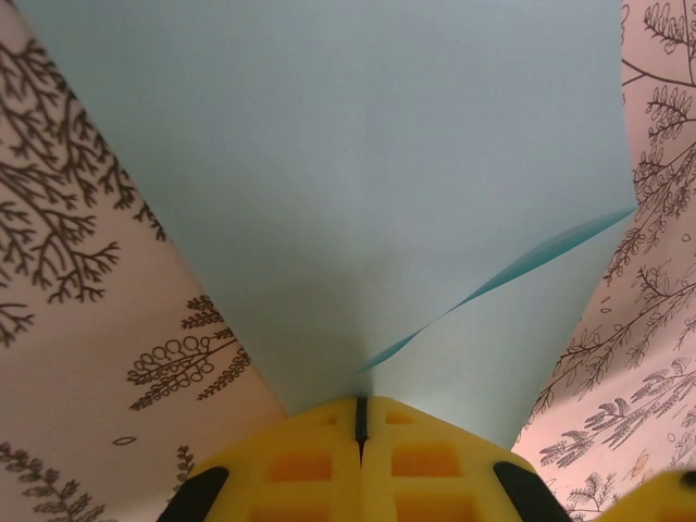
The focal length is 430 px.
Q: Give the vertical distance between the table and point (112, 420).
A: 0.0 cm
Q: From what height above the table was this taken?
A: 6.3 cm
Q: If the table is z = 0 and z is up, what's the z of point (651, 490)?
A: 3.6 cm
